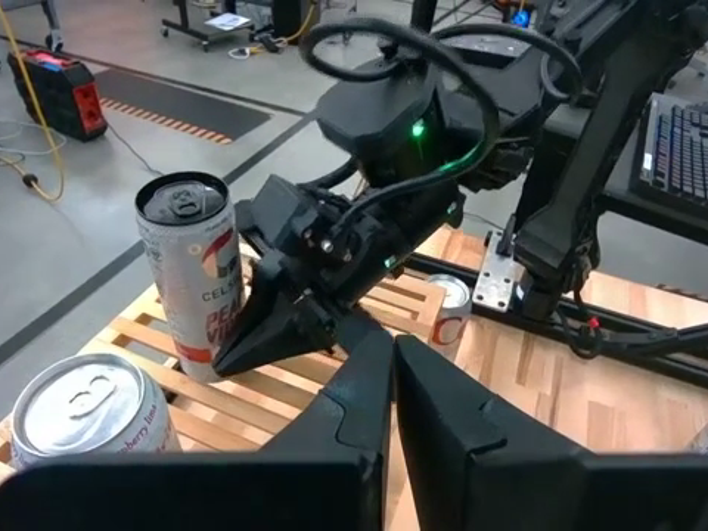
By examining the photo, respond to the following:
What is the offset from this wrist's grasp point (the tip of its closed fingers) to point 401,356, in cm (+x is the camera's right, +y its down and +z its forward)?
(0.0, -0.3, -1.8)

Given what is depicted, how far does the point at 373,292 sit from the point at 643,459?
0.421m

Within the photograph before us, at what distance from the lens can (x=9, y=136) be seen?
2691 mm

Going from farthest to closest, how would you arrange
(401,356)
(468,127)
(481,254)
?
1. (481,254)
2. (468,127)
3. (401,356)

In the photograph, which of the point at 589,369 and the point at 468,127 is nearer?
the point at 468,127

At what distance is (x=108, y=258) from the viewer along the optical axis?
199.2 cm

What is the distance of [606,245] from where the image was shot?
227.3 cm

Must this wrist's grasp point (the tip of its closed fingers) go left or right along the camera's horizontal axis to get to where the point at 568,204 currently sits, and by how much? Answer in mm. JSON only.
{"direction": "right", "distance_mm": 237}

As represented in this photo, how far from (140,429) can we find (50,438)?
35 millimetres

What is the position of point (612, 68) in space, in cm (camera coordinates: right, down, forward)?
(24.8, -18.9, 45.9)

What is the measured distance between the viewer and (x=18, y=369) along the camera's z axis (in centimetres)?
154.7

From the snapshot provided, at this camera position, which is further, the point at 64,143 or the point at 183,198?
the point at 64,143

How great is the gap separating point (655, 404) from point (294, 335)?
50.0cm

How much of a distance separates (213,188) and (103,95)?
3487 millimetres

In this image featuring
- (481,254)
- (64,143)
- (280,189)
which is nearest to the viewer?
(280,189)

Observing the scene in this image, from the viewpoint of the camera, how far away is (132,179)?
2463mm

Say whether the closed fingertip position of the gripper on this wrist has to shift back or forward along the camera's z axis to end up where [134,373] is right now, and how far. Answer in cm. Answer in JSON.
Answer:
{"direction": "forward", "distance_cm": 11.4}

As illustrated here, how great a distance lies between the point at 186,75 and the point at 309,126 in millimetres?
1185

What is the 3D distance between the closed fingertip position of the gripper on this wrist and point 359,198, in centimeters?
19.7

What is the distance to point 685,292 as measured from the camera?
80.55 inches

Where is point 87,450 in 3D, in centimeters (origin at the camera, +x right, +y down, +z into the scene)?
(-10.9, 7.6, 19.2)

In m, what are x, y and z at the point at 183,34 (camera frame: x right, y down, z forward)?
(-1.525, -2.063, 4.243)

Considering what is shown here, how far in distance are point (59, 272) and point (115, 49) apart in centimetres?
272.9

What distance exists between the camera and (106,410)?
0.207 metres

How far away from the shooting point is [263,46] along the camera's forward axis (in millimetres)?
4120

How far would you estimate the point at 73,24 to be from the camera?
421.7 cm

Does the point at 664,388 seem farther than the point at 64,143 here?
No
